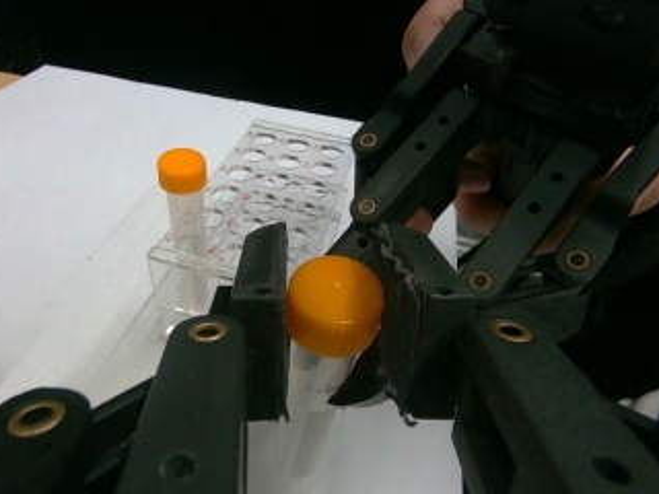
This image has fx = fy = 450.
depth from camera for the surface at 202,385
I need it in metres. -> 0.057
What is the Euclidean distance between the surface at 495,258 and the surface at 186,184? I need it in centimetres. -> 12.8
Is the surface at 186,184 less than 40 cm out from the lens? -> yes
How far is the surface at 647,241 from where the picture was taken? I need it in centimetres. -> 19.7
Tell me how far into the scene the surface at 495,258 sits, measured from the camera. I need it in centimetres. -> 11.8
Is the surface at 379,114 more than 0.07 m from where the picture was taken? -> yes
